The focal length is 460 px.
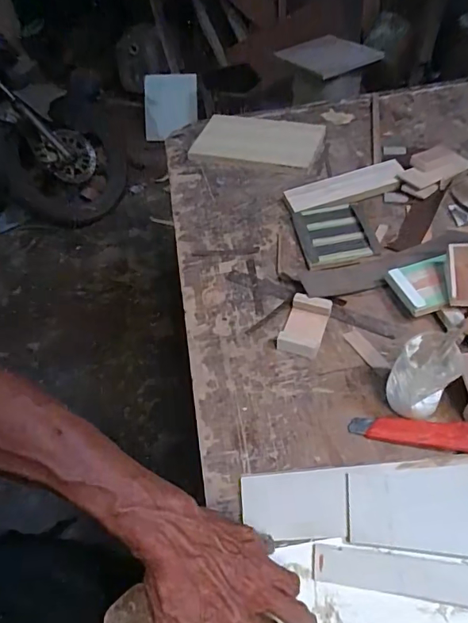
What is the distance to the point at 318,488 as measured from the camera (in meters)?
0.47

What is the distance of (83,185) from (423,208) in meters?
1.49

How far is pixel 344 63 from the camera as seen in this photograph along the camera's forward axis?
1.77 meters

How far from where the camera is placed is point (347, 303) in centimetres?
62.9

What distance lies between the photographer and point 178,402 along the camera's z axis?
55.56 inches

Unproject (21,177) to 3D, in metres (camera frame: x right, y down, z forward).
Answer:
(-0.814, -0.513, 1.756)

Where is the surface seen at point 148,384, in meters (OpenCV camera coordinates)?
(-0.268, 0.228, 1.439)

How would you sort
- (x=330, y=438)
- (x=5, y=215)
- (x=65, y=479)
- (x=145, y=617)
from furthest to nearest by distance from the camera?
(x=5, y=215) → (x=330, y=438) → (x=145, y=617) → (x=65, y=479)

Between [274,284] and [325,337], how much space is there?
11.7 cm

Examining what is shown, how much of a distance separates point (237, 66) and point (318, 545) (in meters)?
2.06

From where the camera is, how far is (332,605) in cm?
41.0

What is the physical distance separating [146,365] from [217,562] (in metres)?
1.17

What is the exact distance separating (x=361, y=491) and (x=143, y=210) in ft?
5.56

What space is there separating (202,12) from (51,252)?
45.54 inches

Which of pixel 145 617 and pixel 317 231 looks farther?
pixel 317 231

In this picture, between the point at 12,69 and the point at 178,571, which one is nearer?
the point at 178,571

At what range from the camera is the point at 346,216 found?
713mm

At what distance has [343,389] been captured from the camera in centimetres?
55.2

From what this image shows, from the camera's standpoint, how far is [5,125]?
5.302 ft

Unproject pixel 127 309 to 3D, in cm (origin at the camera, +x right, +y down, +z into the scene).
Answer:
(-40.0, -0.7, 171.4)

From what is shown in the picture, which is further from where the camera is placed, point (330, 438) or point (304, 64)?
point (304, 64)

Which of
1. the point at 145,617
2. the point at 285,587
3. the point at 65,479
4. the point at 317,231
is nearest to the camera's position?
the point at 65,479

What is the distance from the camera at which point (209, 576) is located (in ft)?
1.10
